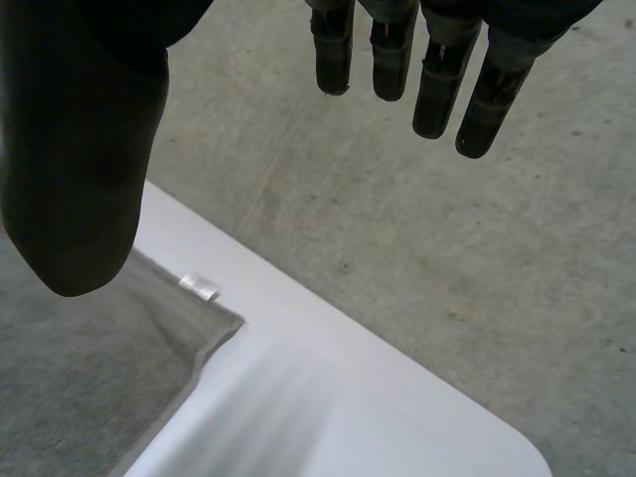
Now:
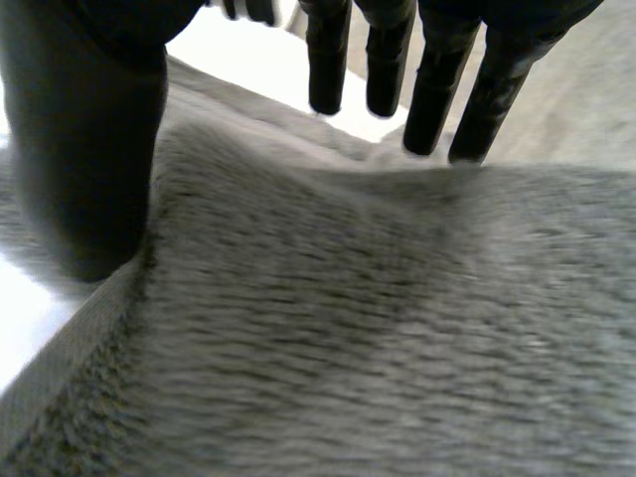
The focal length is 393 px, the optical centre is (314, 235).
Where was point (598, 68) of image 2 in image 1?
[294, 153]
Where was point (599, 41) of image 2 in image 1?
[291, 132]
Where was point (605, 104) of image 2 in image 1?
[303, 182]
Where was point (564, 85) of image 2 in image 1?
[274, 166]
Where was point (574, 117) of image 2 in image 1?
[285, 192]
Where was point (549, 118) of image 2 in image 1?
[268, 193]
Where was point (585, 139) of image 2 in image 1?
[295, 210]
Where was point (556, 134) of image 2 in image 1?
[275, 206]
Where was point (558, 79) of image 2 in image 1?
[269, 161]
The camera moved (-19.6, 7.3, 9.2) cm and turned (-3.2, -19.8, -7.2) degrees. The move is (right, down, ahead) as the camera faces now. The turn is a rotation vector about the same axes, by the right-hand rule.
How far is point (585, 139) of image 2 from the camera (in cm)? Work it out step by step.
Match in image 1: (295, 210)
Lens distortion: small
With the camera's turn undone = (295, 210) rotated by (3.2, 19.8, 7.2) degrees = (439, 193)
Shift in x = 439 − 585 = -146 px
Pixels from centre = 439 − 314 = 125 px
Depth = (focal length × move right − pixels from centre × move ahead) ÷ shift = (393 × (-19.6) − 125 × 9.2) ÷ (-146) = (-7702.8 − 1150) ÷ (-146) = -8852.8 ÷ (-146) = 60.6 cm
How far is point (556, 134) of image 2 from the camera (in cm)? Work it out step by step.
Match in image 1: (275, 206)
Lens distortion: small
With the camera's turn undone = (275, 206) rotated by (3.2, 19.8, 7.2) degrees = (418, 186)
Shift in x = 418 − 556 = -138 px
Pixels from centre = 418 − 314 = 104 px
Depth = (focal length × move right − pixels from centre × move ahead) ÷ shift = (393 × (-19.6) − 104 × 9.2) ÷ (-138) = (-7702.8 − 956.8) ÷ (-138) = -8659.6 ÷ (-138) = 62.8 cm
